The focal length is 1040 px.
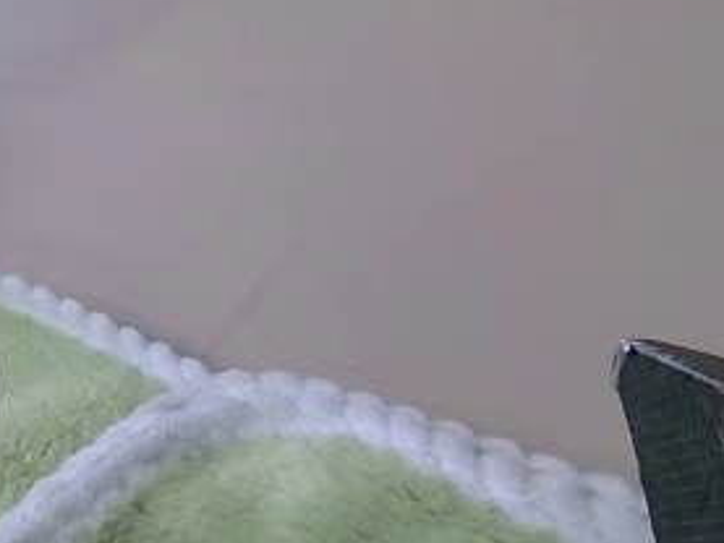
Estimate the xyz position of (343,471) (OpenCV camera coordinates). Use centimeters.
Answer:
(-0.4, 3.8, 19.4)

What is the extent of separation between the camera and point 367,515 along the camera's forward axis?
18.6 centimetres

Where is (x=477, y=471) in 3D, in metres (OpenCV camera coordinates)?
(0.020, 0.036, 0.189)

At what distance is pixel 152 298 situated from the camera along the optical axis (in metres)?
0.260

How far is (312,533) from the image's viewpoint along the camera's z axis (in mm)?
185

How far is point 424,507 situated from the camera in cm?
18.5

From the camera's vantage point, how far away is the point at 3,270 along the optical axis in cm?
28.7

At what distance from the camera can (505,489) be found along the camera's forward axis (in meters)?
0.185

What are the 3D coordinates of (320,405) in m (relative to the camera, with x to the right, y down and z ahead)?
(-0.009, 0.027, 0.209)

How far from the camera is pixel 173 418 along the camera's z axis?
208 mm

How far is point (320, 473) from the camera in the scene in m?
0.195

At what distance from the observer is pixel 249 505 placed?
7.53 inches
